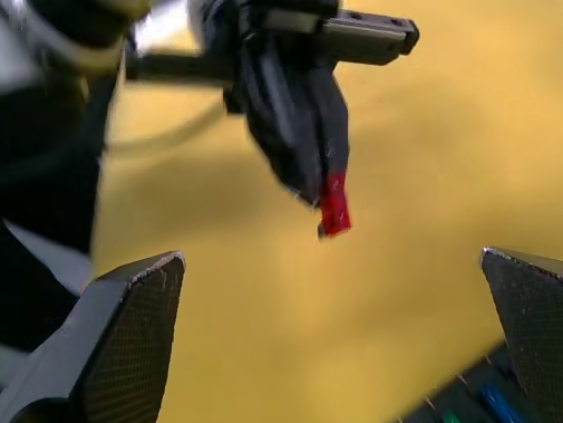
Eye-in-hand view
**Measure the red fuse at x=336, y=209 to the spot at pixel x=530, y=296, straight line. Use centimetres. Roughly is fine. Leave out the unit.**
7

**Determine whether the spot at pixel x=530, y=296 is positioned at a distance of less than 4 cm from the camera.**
No

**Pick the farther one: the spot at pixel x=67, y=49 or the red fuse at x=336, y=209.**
spot at pixel x=67, y=49

